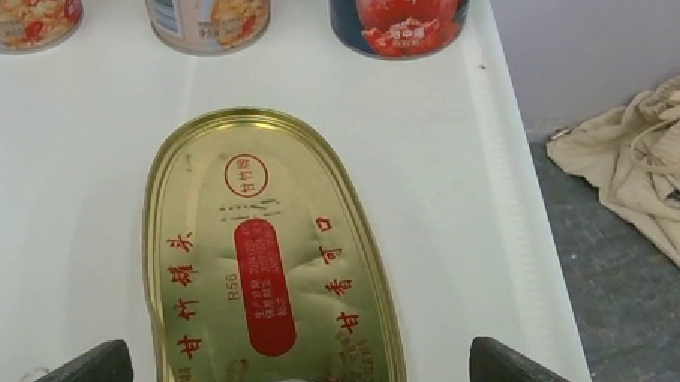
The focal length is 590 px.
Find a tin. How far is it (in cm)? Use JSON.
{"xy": [279, 355], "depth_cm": 16.6}
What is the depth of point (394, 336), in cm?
16.8
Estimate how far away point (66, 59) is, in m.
0.289
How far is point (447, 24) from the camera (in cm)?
28.3
